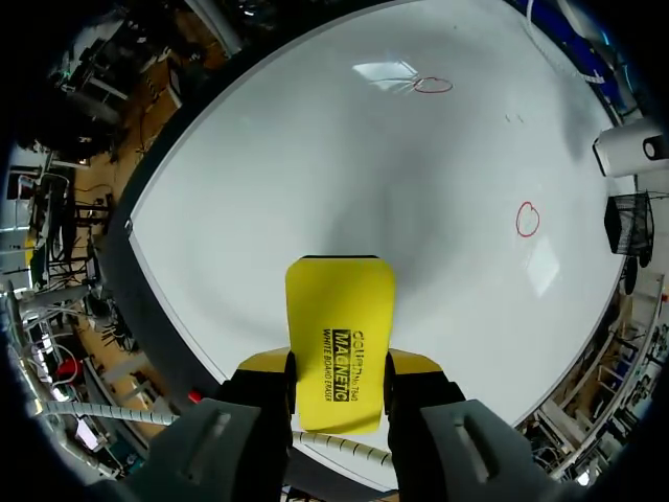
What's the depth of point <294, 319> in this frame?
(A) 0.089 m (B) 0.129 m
A
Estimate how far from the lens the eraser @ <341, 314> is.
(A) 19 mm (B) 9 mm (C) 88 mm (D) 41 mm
C
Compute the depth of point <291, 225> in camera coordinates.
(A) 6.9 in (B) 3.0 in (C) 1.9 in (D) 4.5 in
A
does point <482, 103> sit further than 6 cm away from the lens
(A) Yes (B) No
A
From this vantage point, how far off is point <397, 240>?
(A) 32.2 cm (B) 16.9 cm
B
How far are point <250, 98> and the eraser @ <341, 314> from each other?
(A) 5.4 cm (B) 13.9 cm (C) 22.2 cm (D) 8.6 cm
C
